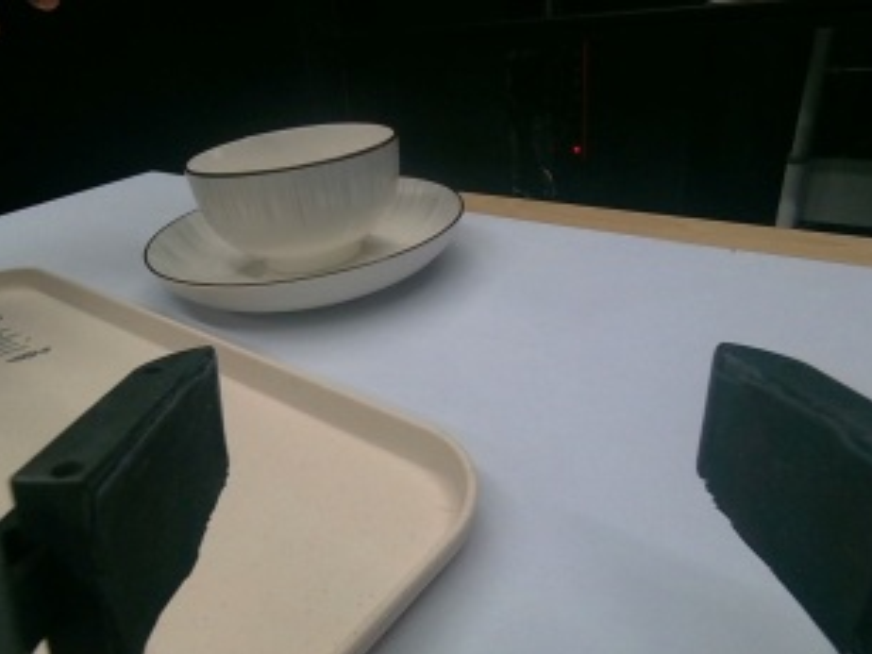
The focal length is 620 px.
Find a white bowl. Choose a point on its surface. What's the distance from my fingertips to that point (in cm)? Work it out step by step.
Where the fingertips would meet: at (458, 375), depth ≈ 11.2 cm
White bowl: at (293, 188), depth ≈ 28.9 cm
Forward = object depth - fingertip depth = 28.9 - 11.2 = 17.7 cm
Right of the fingertips ≈ -6.4 cm
Down from the fingertips ≈ -7.7 cm
Total distance = √(forward² + right² + down²) = √(17.7² + (-6.4)² + (-7.7)²) = 20.3 cm
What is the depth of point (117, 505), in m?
0.07
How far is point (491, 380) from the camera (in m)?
0.25
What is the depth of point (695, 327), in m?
0.27
